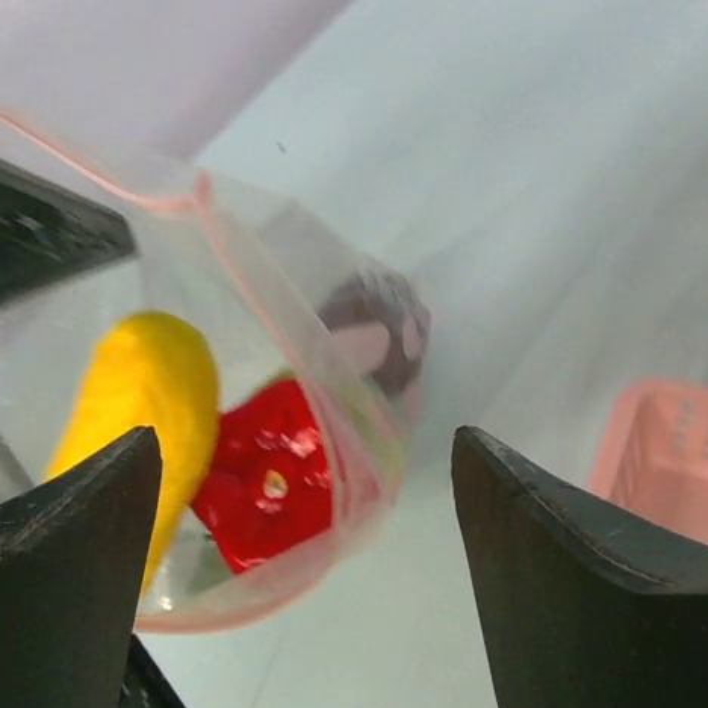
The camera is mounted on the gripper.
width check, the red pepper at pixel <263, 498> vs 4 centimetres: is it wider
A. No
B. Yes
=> B
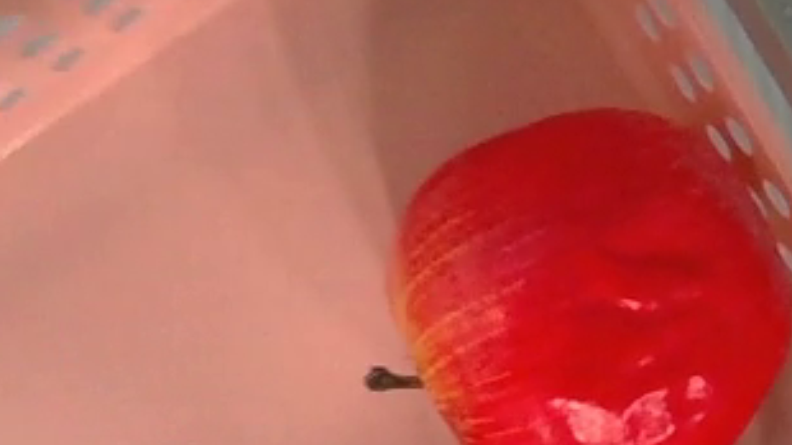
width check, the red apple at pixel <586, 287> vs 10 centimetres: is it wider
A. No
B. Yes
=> A
